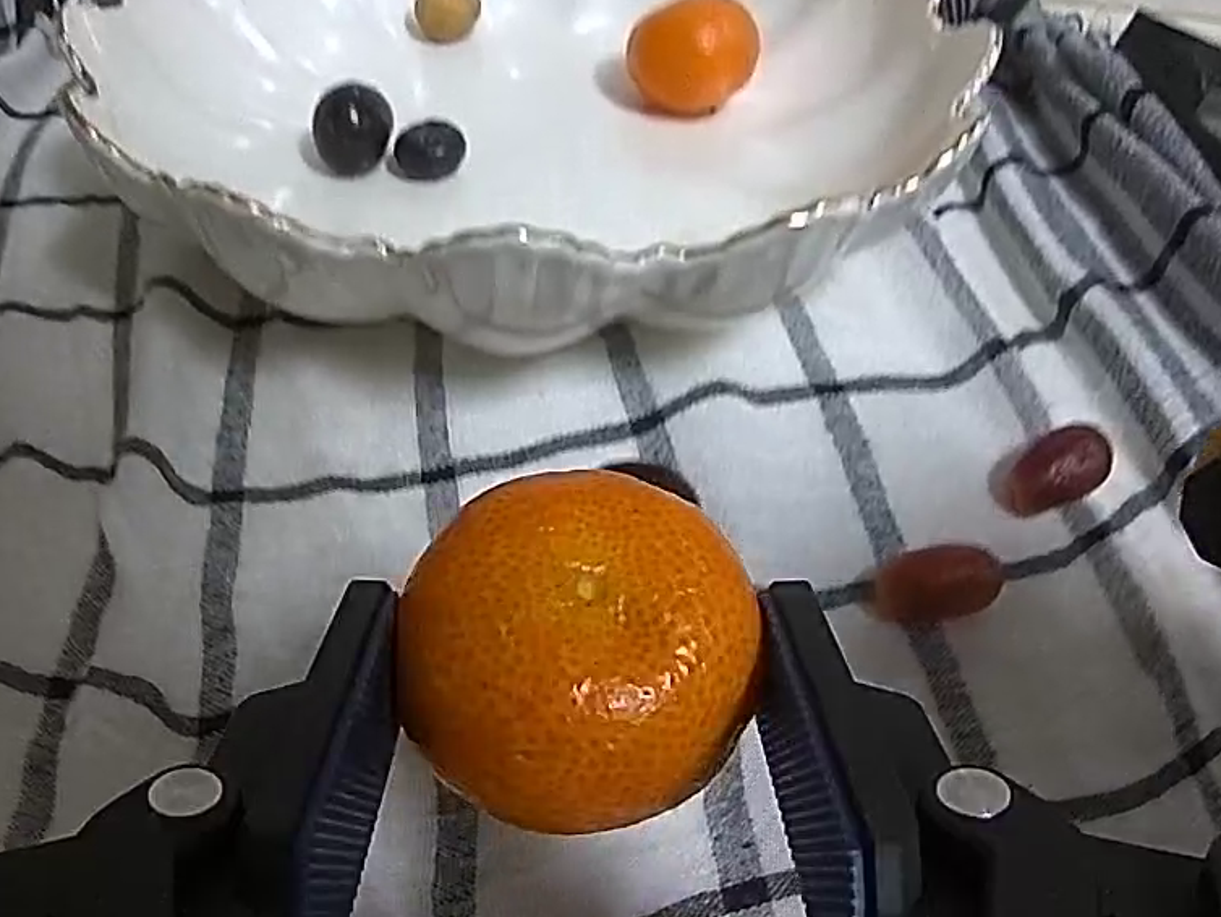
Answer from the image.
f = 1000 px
Q: In camera terms, the target is the small tan fruit located at (444, 8): what left/right, up/down and forward/back move should the orange mandarin located at (582, 653) make to get there?
A: 5.1 centimeters to the left; 16.3 centimeters up; 26.6 centimeters forward
Q: Given a maximum jaw aperture of 5.6 centimeters, is the orange mandarin located at (582, 653) too wide to be grasped between the jaws? Answer yes or no.
A: no
